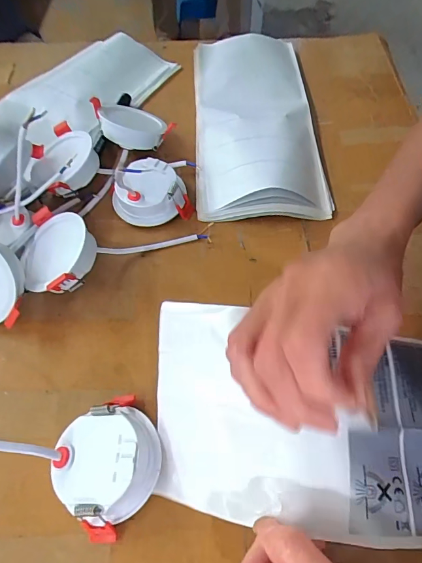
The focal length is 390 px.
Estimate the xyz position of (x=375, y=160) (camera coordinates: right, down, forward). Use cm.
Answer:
(17.9, -13.1, 42.3)

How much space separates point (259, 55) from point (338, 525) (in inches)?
19.80

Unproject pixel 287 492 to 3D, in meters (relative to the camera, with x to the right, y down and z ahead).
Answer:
(0.044, 0.123, 0.227)

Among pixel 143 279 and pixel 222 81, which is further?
pixel 222 81

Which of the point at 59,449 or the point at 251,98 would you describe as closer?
the point at 59,449

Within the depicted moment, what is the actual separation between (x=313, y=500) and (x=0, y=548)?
0.650 feet

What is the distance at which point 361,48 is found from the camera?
53.2cm

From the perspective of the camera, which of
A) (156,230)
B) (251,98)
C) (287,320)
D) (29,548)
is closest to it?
(287,320)

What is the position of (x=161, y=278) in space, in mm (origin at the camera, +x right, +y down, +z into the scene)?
(-45, -3, 352)

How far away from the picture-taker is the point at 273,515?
0.227 meters

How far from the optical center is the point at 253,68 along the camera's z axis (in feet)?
1.558

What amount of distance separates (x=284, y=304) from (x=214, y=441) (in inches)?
4.37

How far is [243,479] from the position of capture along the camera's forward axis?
234mm

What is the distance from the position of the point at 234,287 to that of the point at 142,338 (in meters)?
0.093

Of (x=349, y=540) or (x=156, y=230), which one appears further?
(x=156, y=230)

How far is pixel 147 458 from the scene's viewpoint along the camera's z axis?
245 mm

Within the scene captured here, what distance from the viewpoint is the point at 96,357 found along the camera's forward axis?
314 millimetres

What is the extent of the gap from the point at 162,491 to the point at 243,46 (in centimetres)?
50.7

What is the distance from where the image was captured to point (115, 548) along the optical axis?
245mm

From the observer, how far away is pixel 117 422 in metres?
0.254

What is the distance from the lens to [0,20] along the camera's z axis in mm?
1011

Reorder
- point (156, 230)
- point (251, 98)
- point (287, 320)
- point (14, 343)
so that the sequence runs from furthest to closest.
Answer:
point (251, 98)
point (156, 230)
point (14, 343)
point (287, 320)

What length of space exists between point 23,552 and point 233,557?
13.2cm
